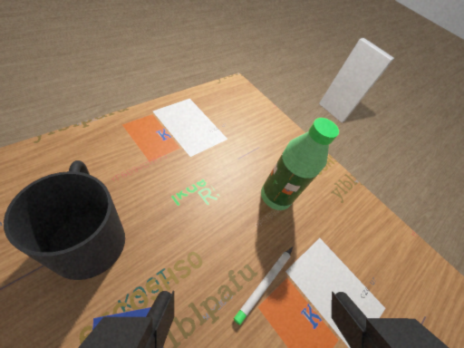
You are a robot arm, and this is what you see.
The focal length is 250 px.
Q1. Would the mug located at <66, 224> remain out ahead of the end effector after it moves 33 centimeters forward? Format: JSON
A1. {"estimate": false}

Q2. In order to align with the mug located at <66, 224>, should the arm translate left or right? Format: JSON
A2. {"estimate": "left"}

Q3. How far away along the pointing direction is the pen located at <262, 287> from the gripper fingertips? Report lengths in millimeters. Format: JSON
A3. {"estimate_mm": 191}

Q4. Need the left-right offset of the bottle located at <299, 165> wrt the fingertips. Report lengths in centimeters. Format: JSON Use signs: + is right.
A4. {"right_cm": 7.3}

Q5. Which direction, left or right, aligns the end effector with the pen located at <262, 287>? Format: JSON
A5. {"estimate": "right"}

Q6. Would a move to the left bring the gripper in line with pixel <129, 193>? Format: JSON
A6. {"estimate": true}

